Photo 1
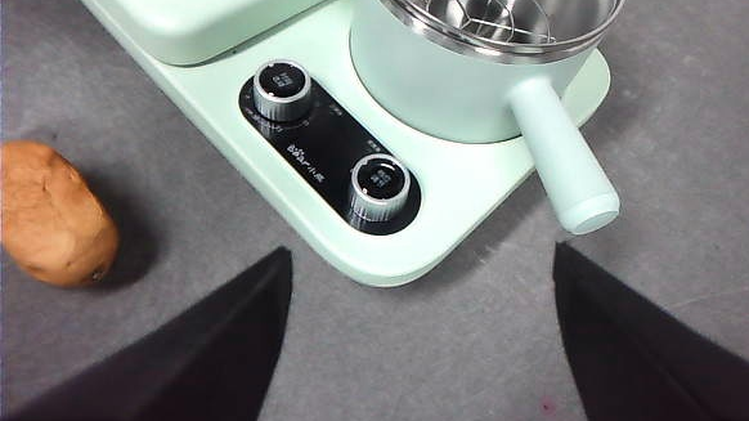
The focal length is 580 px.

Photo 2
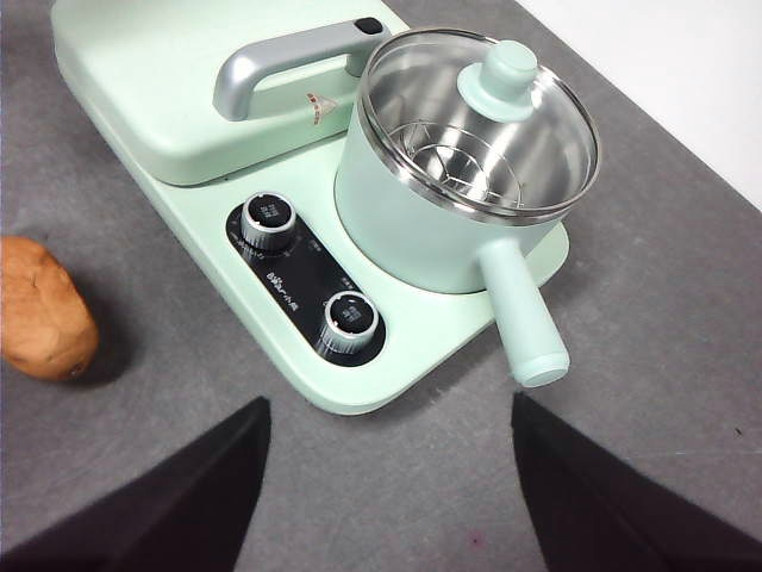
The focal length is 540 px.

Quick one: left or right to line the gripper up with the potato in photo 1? left
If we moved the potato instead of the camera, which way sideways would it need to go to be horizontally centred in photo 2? right
